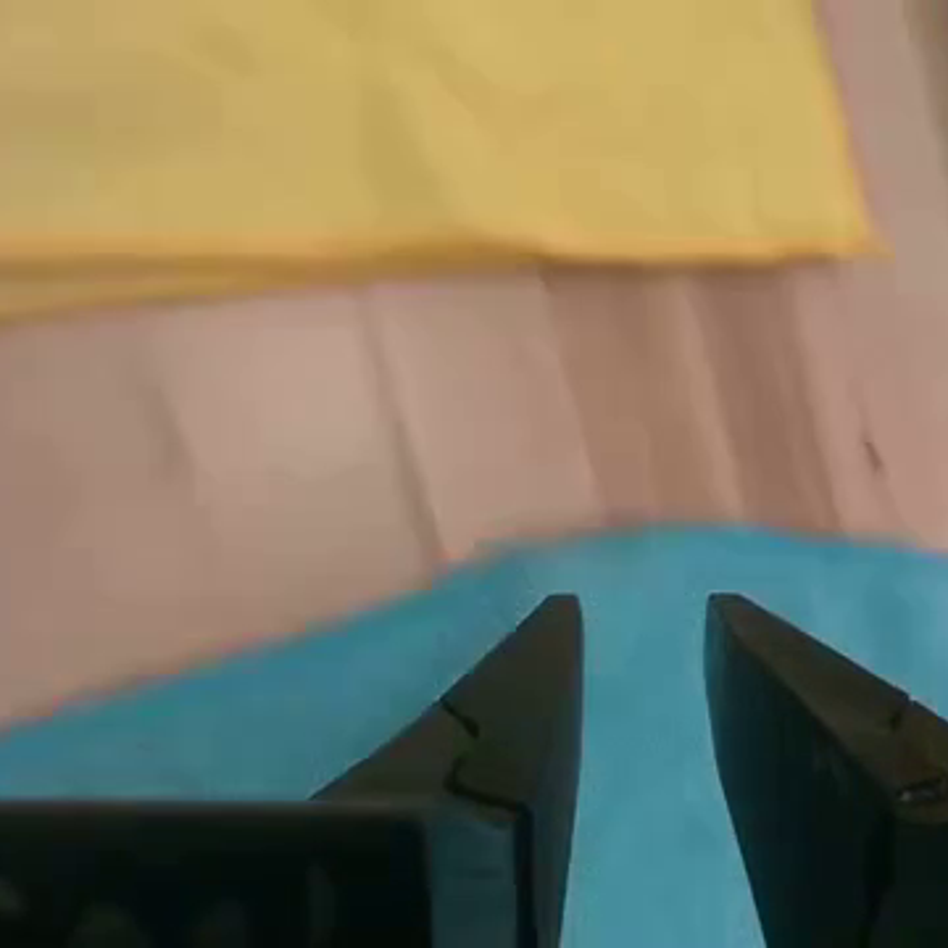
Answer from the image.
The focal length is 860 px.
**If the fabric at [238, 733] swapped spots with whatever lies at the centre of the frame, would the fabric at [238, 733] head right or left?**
right

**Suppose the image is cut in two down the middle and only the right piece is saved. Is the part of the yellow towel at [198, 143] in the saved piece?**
no

